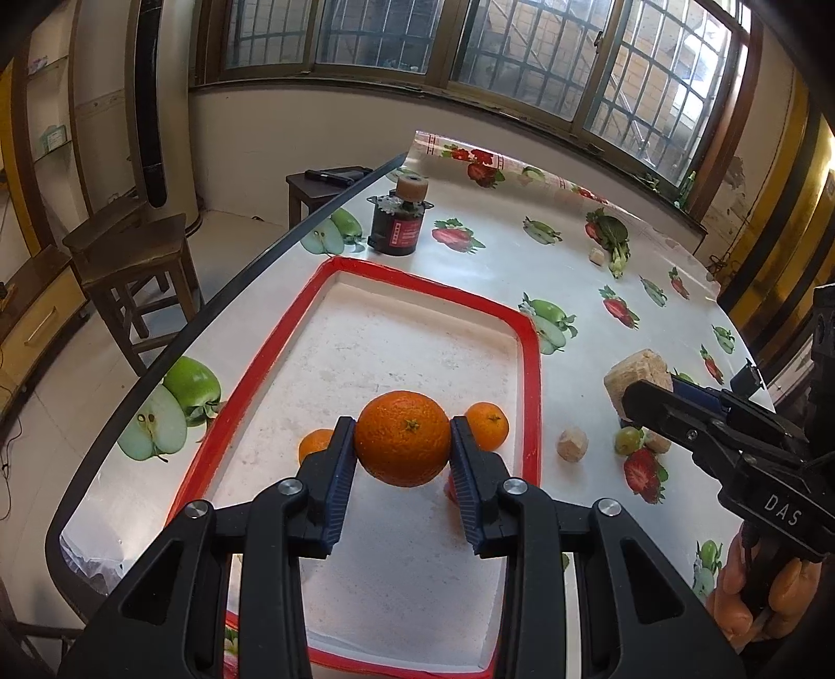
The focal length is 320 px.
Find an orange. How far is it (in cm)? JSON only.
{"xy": [401, 434], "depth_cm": 10.4}
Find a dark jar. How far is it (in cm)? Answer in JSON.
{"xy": [398, 213], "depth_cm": 32.9}
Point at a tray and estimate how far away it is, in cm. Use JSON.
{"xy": [401, 599], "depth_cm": 14.7}
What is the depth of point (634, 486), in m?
0.218
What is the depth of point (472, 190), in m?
0.550
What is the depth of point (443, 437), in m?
0.110
